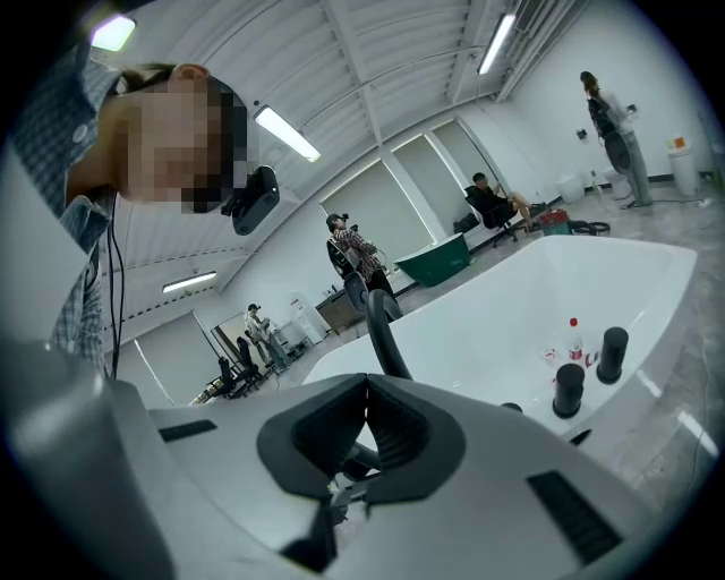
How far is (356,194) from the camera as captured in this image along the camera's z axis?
10.510 ft

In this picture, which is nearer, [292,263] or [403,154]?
[403,154]

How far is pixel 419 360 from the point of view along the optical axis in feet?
2.78

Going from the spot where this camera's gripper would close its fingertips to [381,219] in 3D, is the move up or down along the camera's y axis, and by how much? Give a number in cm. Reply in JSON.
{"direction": "up", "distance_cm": 143.5}

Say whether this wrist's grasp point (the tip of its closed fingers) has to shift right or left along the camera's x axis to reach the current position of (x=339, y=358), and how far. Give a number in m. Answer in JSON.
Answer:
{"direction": "left", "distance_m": 0.158}

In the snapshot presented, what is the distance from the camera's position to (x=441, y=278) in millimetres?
2630

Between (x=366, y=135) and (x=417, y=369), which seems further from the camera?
(x=366, y=135)

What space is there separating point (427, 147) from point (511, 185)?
5.865 feet

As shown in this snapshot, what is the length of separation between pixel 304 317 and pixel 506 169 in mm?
5216

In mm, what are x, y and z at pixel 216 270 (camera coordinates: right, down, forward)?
(-3636, -435, 3328)

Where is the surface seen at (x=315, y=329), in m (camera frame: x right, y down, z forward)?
(-1.153, 0.926, 3.680)

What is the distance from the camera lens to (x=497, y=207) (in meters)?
2.07

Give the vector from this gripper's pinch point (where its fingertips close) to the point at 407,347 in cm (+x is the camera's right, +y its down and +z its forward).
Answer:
(22.4, 26.4, 76.2)

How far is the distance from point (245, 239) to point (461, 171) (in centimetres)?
465.4

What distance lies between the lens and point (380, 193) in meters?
3.12

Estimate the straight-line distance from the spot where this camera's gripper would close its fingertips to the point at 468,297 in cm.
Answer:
81.6

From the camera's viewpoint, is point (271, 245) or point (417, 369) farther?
point (271, 245)

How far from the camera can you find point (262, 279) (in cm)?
381.4

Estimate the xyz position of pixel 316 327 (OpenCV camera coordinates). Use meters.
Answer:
(-1.138, 0.908, 3.720)

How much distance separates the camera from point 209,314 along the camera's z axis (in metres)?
3.40

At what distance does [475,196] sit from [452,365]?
2.79 m

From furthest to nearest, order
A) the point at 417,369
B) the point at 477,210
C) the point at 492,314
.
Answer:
the point at 477,210 → the point at 417,369 → the point at 492,314

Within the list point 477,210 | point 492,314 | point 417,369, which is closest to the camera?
point 492,314

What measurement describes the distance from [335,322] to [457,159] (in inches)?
159.39

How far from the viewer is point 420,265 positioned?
2615 mm

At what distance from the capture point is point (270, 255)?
142.90 inches

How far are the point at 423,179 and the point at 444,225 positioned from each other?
997mm
